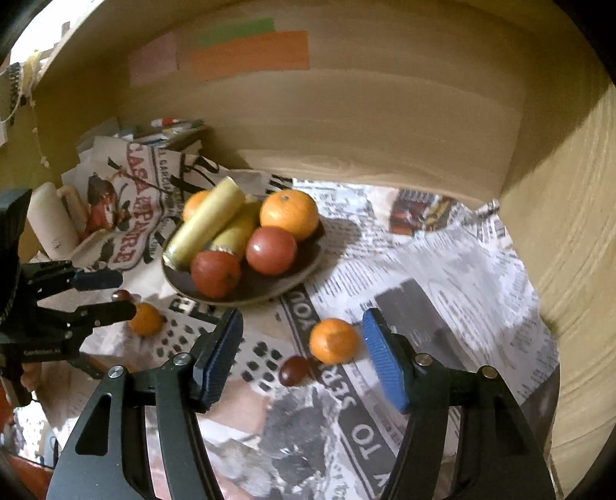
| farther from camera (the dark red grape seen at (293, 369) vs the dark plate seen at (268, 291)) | the dark plate |
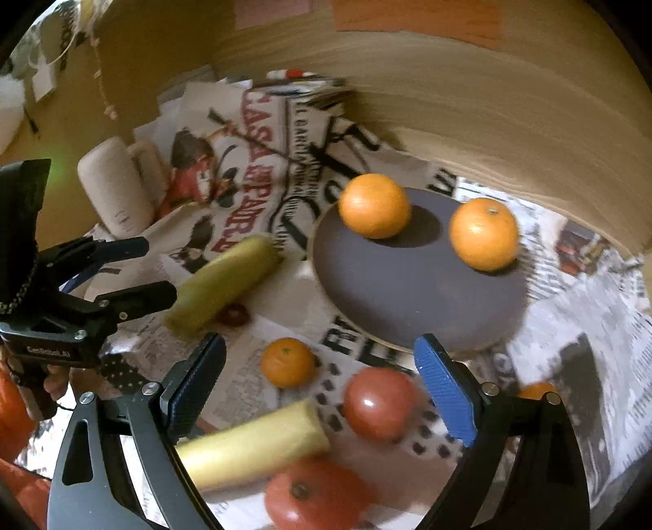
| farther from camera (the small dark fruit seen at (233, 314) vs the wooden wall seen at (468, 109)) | the wooden wall |
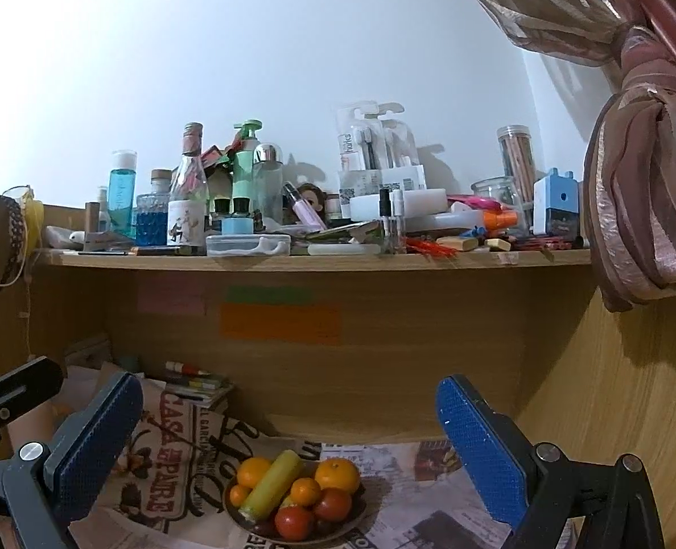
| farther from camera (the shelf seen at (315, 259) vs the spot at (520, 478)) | the shelf seen at (315, 259) |
